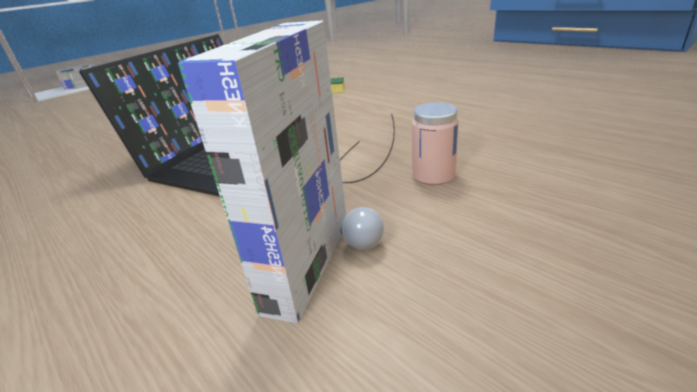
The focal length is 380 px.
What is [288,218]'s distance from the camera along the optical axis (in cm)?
37.5

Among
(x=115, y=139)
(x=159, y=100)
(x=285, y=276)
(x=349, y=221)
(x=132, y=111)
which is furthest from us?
(x=115, y=139)

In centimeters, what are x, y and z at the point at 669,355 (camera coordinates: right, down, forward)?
(29.3, 14.6, 34.7)

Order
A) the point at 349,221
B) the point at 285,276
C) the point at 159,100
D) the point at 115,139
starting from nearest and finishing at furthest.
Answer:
the point at 285,276 < the point at 349,221 < the point at 159,100 < the point at 115,139

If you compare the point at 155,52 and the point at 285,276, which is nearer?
the point at 285,276

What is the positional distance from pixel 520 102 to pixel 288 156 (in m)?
0.779

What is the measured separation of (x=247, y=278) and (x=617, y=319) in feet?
1.249

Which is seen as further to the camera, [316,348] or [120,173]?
[120,173]

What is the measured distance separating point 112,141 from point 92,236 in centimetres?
46.7

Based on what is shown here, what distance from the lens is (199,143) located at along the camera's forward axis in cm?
85.7

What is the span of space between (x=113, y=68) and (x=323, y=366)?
0.678m

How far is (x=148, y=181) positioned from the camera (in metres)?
0.758

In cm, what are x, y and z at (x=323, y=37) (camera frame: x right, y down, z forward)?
(-2.8, -18.0, 43.1)

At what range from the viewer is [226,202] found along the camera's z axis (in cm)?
35.1

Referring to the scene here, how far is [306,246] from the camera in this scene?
42.4 cm

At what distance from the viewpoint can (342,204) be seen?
542 millimetres

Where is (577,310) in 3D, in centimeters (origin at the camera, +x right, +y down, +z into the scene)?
(24.0, 12.0, 39.8)

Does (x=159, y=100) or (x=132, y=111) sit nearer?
(x=132, y=111)

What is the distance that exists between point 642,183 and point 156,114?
0.882 metres

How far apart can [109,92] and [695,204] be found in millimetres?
966

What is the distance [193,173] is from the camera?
74.1cm

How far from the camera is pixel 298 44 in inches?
14.55

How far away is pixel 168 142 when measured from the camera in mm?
794
